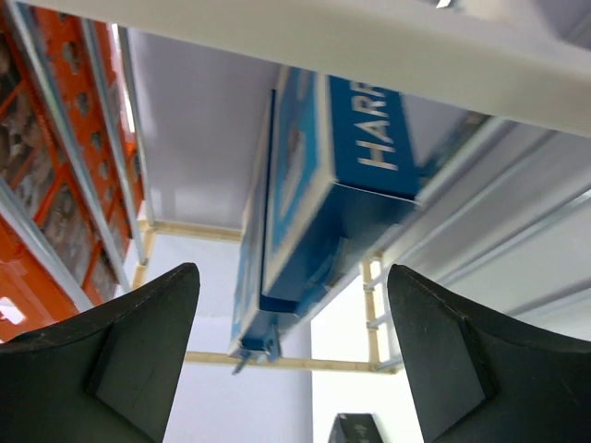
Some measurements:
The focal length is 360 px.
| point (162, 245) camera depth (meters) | 0.579 |
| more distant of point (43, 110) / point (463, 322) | point (43, 110) |
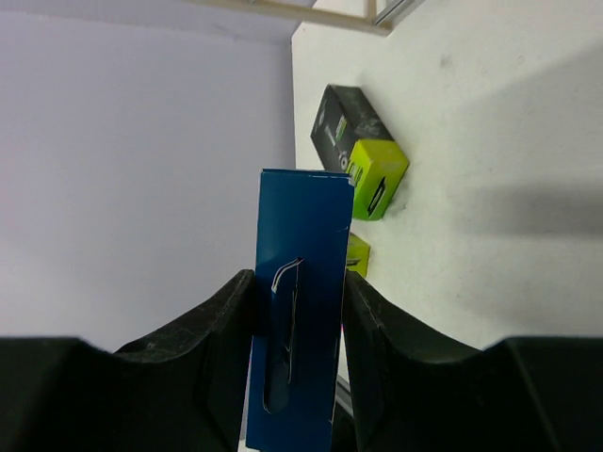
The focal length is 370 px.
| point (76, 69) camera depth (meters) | 0.726 |
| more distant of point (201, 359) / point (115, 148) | point (115, 148) |
